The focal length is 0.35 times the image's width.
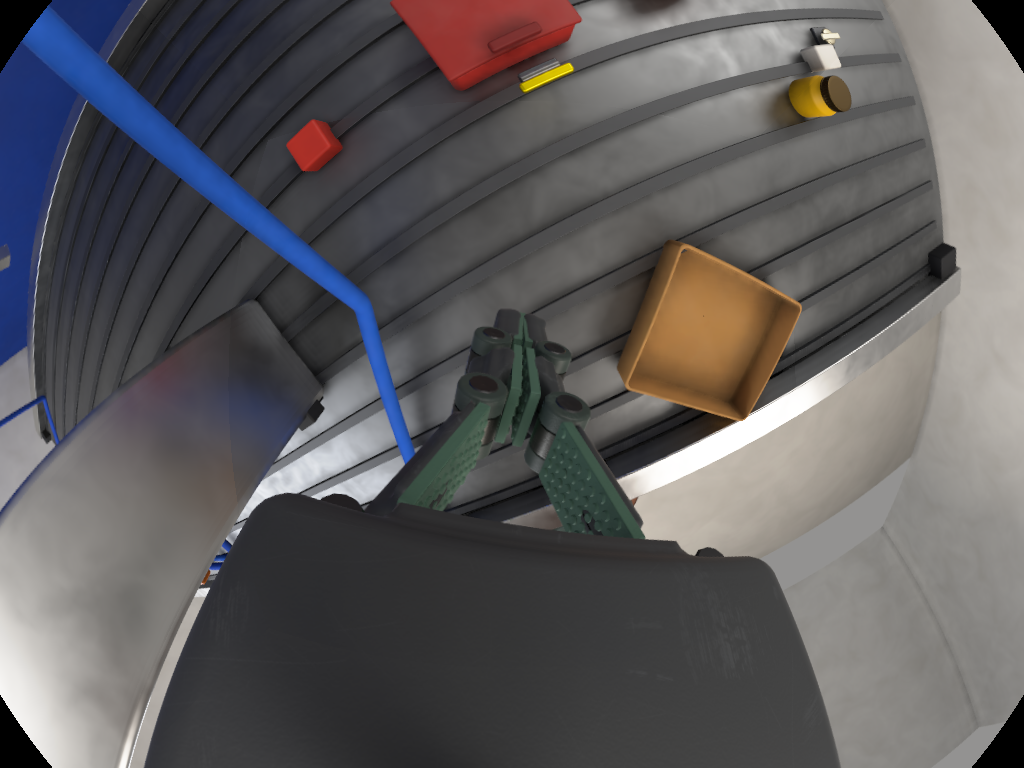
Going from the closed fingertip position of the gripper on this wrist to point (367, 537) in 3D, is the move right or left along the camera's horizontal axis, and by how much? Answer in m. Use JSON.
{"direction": "left", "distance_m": 0.020}

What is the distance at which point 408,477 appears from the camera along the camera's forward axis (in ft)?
0.240

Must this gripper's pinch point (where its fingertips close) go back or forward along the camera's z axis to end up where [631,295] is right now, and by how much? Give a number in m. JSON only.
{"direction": "forward", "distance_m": 0.238}

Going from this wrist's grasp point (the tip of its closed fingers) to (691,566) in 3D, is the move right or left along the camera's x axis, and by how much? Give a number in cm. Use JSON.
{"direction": "right", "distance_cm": 2.7}

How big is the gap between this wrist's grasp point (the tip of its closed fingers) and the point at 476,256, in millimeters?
255

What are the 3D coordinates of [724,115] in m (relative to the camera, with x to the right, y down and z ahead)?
(0.247, -0.311, 0.285)

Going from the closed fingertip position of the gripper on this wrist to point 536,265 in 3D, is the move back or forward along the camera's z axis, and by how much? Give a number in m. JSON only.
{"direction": "forward", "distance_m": 0.223}

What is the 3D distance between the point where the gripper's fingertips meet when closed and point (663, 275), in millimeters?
269

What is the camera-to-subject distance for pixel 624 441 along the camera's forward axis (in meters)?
0.510

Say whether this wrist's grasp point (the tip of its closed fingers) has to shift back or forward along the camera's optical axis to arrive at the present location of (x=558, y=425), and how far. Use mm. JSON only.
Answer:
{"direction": "back", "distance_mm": 60}

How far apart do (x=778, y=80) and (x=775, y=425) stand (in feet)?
1.608

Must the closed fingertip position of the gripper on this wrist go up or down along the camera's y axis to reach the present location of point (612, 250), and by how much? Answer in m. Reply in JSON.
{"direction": "up", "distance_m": 0.135}

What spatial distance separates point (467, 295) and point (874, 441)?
10.010 ft

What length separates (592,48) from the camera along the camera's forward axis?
0.260 m

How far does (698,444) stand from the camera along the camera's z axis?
1.511ft

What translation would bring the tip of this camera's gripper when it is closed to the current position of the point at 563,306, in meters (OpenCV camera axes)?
(0.058, -0.073, 0.239)

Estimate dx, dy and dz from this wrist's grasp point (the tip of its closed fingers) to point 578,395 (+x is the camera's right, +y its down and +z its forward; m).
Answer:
(0.087, 0.032, 0.310)

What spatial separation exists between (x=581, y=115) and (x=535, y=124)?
5.1 cm

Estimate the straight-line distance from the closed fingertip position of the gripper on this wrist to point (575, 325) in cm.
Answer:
27.5

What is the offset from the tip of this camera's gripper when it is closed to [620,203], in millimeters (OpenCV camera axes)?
(115, -179, 176)
